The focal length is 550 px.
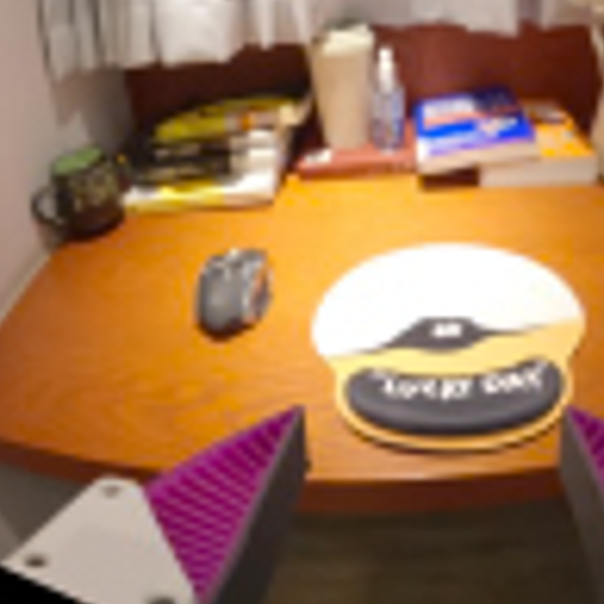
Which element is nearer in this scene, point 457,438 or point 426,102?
point 457,438

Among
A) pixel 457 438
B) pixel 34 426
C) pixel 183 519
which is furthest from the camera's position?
pixel 34 426

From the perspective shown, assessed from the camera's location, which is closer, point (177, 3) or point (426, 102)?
point (177, 3)

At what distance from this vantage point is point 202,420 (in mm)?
422

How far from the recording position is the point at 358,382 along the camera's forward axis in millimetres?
407

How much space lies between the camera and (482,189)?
63.3 cm

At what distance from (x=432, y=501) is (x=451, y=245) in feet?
0.919

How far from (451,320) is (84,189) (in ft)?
1.552

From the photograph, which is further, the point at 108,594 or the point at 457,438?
the point at 457,438

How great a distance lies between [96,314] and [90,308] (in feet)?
0.057

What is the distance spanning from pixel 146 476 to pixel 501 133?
0.548 meters

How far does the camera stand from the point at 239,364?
1.531 feet

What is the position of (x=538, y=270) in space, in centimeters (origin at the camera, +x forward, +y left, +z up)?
(48.5, -22.3, 2.6)

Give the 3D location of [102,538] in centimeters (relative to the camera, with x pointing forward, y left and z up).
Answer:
(9.5, 4.2, -4.8)

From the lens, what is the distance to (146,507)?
0.108 meters

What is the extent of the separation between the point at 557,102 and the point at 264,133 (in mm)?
448

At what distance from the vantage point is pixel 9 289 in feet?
1.966

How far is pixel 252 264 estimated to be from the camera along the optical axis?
525mm

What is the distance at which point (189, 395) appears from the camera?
0.447m

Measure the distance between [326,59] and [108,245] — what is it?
0.367 m

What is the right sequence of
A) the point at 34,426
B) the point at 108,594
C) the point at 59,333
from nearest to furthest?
the point at 108,594 → the point at 34,426 → the point at 59,333

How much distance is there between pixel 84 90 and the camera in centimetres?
72.5

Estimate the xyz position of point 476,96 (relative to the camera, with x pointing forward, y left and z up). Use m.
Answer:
(0.733, -0.252, 0.302)
